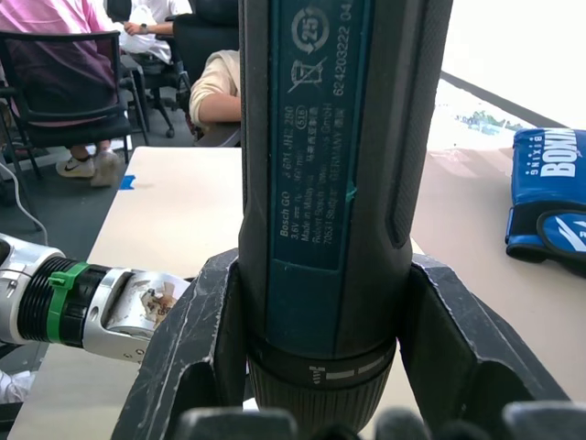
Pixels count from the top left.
Does pixel column 244, row 76 sit beyond the 0.035m mark from the camera?
yes
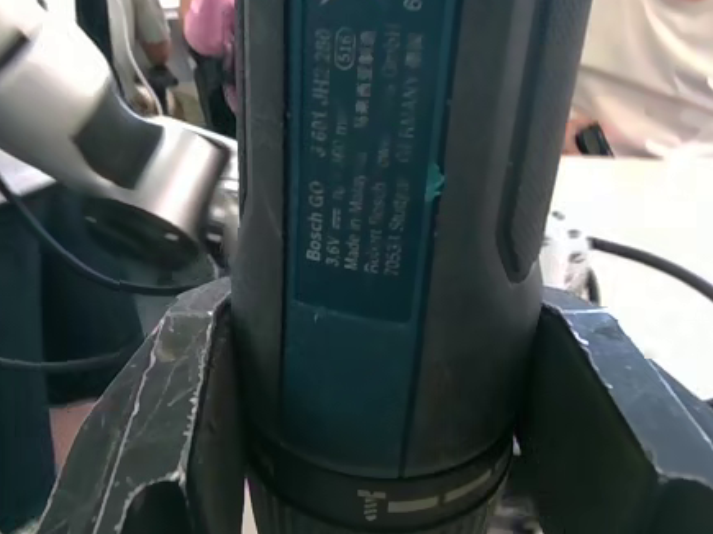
Does pixel column 41, row 92 sit beyond the 0.1m mark from the camera?
yes
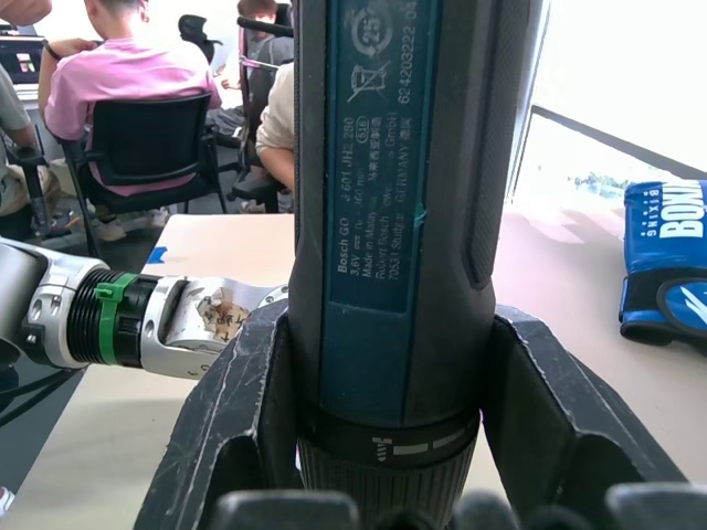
Does pixel column 348, row 195 sit beyond the 0.041m mark from the camera?
yes
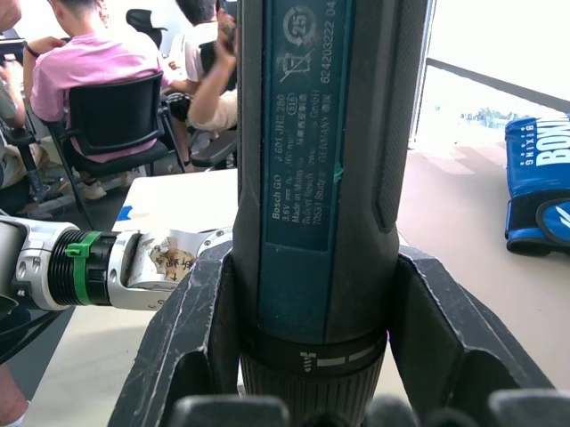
Does pixel column 126, row 62 sit beyond the 3.4m mark from the camera?
no
